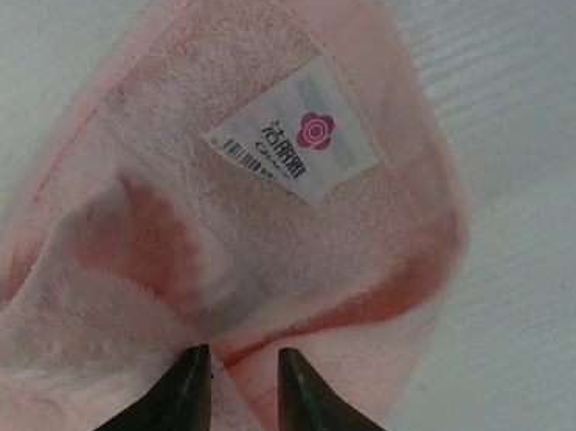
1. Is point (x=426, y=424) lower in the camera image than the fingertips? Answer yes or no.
Yes.
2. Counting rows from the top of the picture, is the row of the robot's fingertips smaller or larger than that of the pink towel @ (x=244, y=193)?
The row number is larger for the robot's fingertips.
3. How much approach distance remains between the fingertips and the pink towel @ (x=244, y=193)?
Close to 0.035 m.
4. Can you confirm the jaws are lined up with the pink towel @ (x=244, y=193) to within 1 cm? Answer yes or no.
No.
